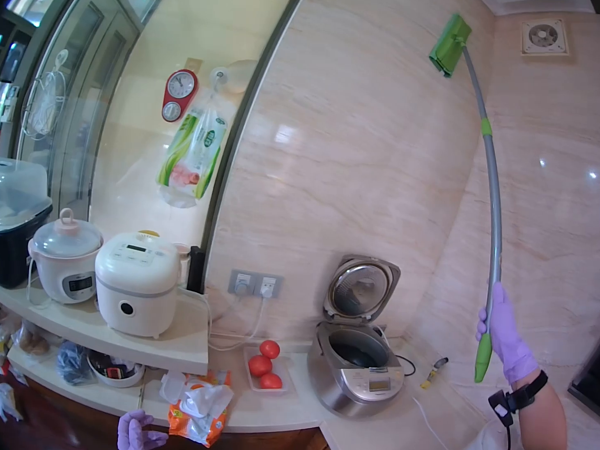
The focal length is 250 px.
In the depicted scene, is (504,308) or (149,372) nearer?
(504,308)

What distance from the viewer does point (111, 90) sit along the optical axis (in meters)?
1.09

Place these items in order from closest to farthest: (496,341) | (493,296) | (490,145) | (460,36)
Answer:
(496,341)
(493,296)
(490,145)
(460,36)

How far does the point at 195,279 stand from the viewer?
781 millimetres

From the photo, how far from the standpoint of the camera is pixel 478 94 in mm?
548

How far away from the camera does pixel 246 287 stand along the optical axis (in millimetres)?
784

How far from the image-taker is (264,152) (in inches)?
27.52

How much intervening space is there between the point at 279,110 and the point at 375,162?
1.192ft

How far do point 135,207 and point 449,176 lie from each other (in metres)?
1.72

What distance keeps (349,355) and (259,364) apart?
0.36 metres

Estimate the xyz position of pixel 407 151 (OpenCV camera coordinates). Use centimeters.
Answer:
(38.3, -26.8, 83.1)

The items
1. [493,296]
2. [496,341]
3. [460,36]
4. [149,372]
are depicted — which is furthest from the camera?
[460,36]

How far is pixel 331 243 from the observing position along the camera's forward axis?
87.3 centimetres

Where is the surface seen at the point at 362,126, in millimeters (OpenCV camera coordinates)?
(197, -322, 757)

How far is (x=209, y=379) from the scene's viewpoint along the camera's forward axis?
1.983 ft

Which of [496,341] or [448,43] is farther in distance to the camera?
[448,43]

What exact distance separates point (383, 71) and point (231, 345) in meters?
1.12

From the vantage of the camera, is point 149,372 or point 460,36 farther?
point 460,36

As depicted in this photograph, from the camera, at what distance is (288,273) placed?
841mm

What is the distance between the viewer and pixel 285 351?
0.89 metres

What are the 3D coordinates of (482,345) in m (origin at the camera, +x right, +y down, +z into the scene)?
(0.311, 0.211, 0.315)

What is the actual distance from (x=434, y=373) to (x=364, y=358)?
14.31 inches

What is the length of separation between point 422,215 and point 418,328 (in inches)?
22.68
